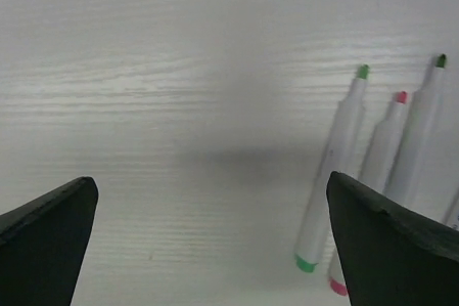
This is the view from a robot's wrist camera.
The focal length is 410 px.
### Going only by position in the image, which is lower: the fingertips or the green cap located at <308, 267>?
The green cap located at <308, 267>.

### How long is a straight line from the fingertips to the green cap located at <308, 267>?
About 103 millimeters.

